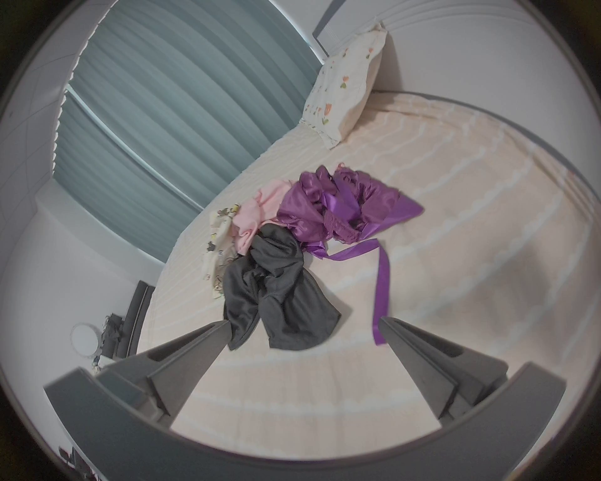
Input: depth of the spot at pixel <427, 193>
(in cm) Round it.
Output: 21cm
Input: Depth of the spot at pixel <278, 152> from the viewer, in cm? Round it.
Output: 82cm
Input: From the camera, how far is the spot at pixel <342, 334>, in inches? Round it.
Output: 7in
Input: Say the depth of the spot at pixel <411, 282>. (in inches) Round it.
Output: 7in
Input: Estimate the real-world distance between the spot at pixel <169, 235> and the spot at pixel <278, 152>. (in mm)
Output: 2086mm
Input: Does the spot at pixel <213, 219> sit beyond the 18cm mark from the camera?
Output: yes
